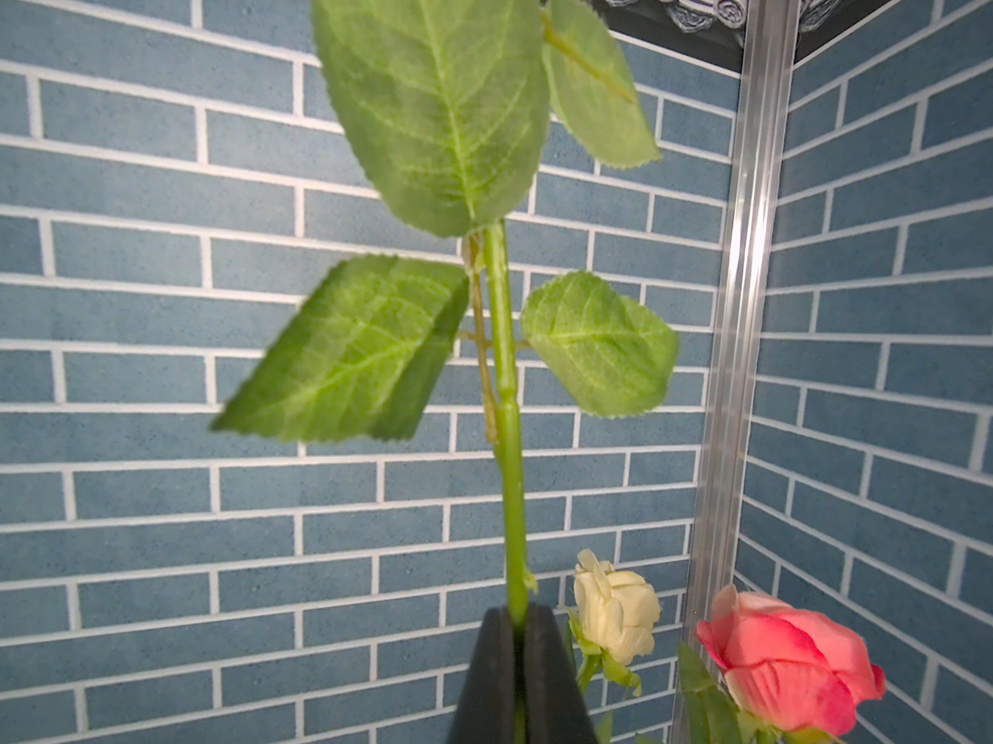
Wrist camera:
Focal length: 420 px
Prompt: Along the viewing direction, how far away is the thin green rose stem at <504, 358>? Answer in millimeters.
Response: I'd say 82 millimeters.

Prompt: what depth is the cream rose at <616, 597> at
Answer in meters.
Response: About 0.279 meters.

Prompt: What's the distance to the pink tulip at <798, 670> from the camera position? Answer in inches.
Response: 7.5 inches, roughly.

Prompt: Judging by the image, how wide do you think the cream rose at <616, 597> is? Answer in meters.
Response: I'd put it at 0.056 meters.

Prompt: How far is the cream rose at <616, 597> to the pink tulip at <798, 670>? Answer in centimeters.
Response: 10.8 centimeters

